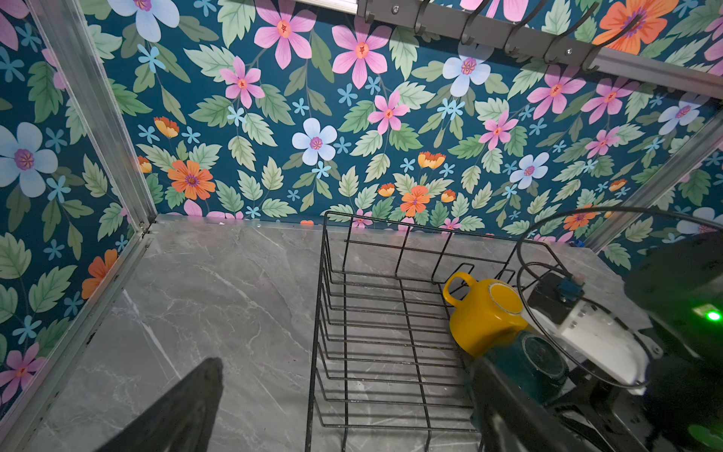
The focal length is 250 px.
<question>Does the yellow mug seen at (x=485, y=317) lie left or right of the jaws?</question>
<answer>right</answer>
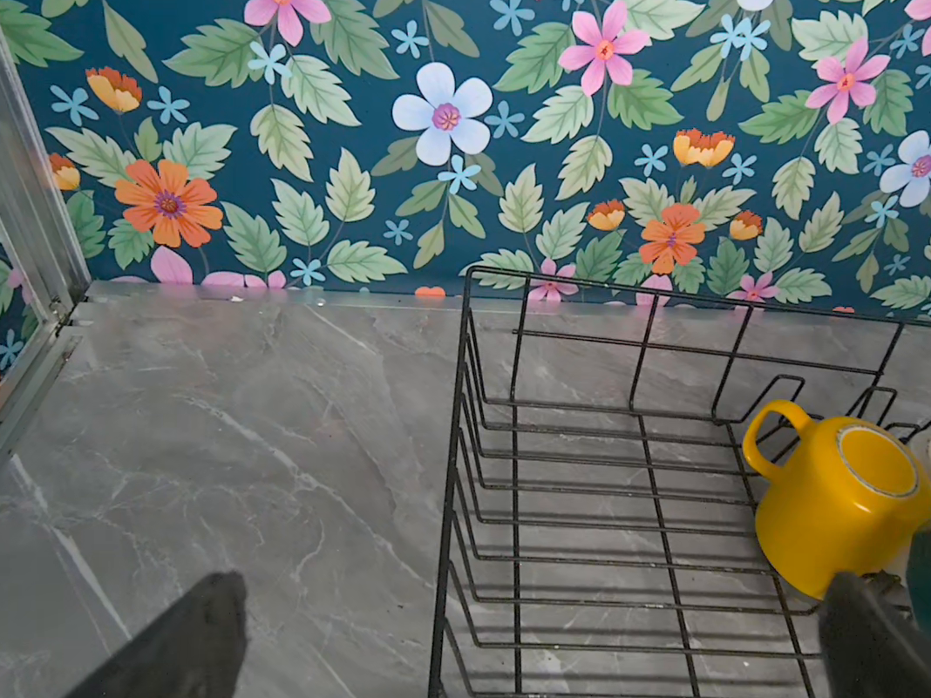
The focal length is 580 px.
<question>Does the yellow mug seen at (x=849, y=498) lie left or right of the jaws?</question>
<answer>right</answer>
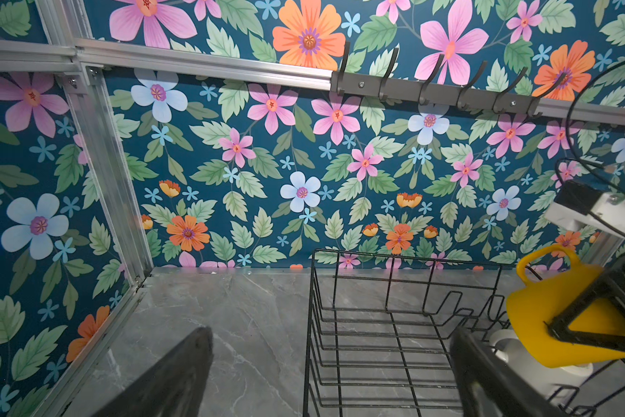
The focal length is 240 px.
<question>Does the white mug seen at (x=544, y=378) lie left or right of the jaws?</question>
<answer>right</answer>
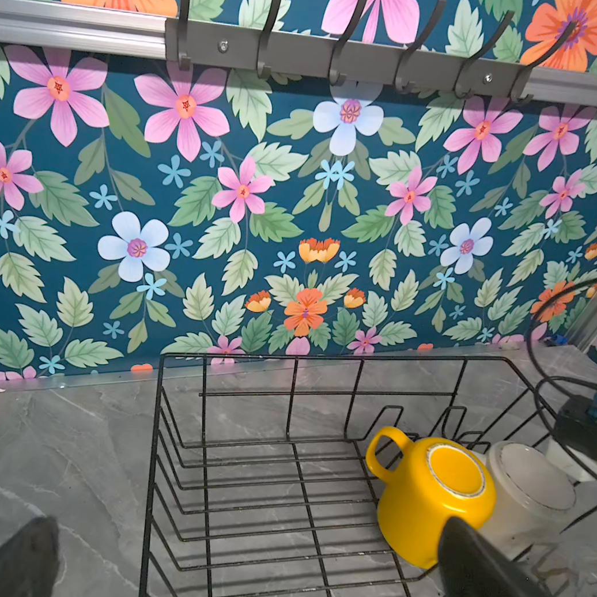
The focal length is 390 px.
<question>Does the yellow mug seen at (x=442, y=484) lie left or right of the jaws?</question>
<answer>right</answer>
